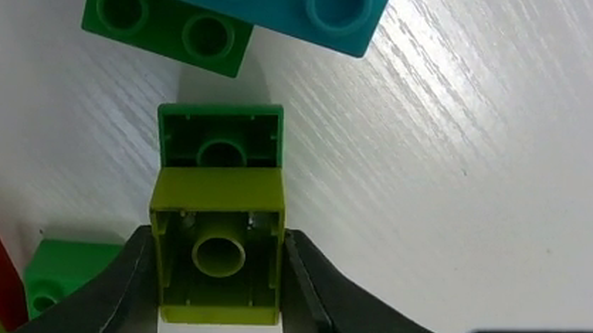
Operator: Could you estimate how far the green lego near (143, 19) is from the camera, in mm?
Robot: about 100 millimetres
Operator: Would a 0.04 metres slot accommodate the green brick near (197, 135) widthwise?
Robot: yes
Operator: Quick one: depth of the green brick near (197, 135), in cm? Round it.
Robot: about 15 centimetres
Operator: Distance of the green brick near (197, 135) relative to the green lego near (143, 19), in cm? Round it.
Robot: about 5 centimetres
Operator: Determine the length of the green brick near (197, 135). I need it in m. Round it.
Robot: about 0.03 metres
